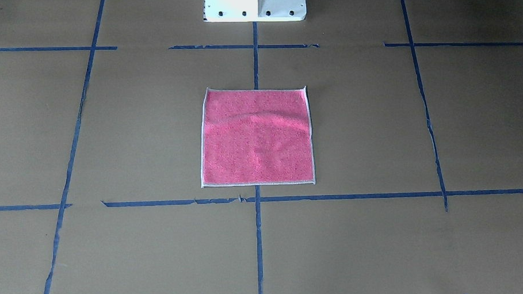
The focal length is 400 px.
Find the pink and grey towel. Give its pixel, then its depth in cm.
(249, 137), 88.8 cm
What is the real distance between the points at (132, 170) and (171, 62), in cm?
28.6
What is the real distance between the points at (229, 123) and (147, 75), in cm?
24.5
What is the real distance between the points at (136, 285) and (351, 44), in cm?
74.1
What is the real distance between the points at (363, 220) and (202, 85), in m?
0.483
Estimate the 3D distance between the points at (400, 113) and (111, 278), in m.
0.709
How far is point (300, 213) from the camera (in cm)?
82.4
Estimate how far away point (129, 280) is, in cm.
75.6
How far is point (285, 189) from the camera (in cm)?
84.5
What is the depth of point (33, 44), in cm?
97.0
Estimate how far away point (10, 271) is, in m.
0.755
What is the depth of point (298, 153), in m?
0.882
